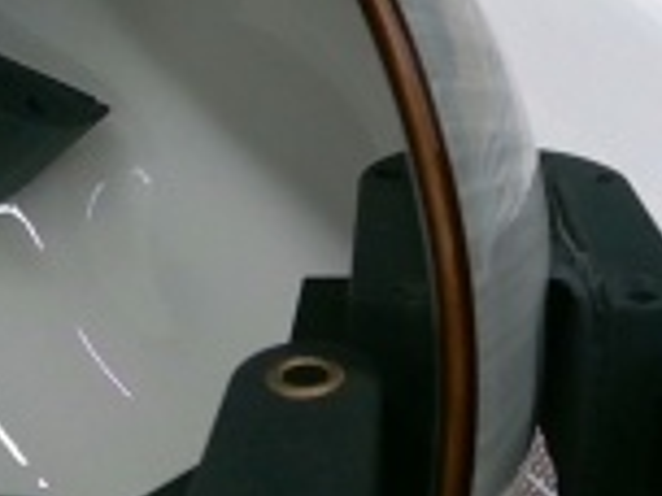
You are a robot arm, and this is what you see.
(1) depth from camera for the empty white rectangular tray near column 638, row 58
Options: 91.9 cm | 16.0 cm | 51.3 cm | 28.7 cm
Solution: 28.7 cm
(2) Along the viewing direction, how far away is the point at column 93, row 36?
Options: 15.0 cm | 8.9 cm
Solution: 15.0 cm
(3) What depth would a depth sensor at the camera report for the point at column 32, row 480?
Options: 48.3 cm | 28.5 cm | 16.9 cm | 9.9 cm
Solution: 16.9 cm
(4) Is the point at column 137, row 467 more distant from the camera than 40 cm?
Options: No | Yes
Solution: No
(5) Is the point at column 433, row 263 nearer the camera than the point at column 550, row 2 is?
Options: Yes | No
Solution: Yes
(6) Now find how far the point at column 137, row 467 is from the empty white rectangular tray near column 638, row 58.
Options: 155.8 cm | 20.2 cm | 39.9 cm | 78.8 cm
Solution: 20.2 cm
